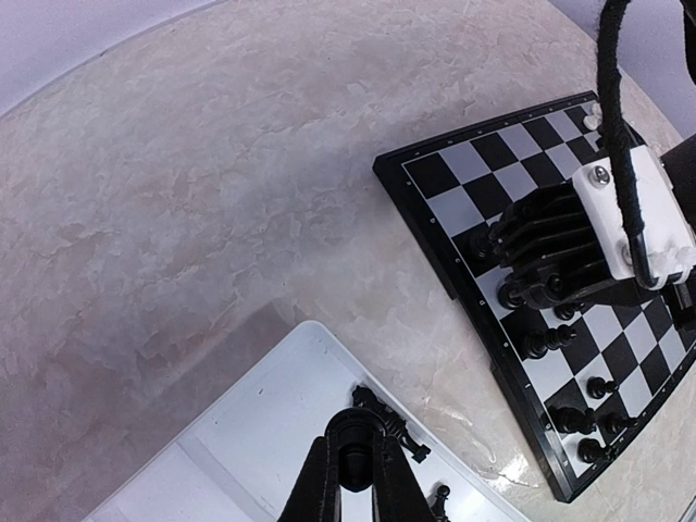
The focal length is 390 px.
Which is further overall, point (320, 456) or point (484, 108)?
point (484, 108)

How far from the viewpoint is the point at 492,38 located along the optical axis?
36.5 centimetres

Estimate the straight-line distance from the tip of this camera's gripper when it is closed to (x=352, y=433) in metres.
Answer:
0.006

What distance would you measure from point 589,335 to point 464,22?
35.9 cm

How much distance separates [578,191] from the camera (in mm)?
102

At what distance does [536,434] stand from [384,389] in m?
0.11

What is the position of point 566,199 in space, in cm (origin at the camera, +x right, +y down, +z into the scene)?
(6.6, -1.9, 10.4)

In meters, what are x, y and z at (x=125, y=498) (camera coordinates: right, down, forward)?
(-0.143, 0.152, 0.184)

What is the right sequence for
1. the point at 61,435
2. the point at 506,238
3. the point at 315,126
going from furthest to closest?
the point at 315,126
the point at 61,435
the point at 506,238

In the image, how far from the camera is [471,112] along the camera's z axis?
316 mm

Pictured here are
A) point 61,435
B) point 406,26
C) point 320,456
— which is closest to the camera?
point 320,456

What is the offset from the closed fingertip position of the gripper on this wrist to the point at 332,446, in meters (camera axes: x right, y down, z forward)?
(-0.006, -0.005, -0.006)

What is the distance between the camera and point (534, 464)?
216 millimetres

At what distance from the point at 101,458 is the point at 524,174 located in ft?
1.21

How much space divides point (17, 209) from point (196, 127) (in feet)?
0.58

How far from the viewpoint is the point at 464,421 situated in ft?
0.74

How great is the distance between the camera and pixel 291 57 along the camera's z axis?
1.049 feet

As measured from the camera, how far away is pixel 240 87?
301 mm

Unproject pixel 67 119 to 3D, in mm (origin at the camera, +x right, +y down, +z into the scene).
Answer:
(-266, -135, 277)

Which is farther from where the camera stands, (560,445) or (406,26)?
(406,26)

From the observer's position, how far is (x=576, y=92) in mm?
351

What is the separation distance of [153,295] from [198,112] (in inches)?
6.17

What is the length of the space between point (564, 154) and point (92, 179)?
39.8 centimetres

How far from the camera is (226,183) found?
0.876 feet

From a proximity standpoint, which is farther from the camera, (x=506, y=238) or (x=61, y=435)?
(x=61, y=435)

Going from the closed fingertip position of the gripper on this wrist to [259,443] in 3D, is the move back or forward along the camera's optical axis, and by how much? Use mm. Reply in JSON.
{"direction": "forward", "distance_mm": 113}

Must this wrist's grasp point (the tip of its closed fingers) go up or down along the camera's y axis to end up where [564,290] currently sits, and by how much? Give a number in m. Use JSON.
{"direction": "up", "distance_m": 0.042}
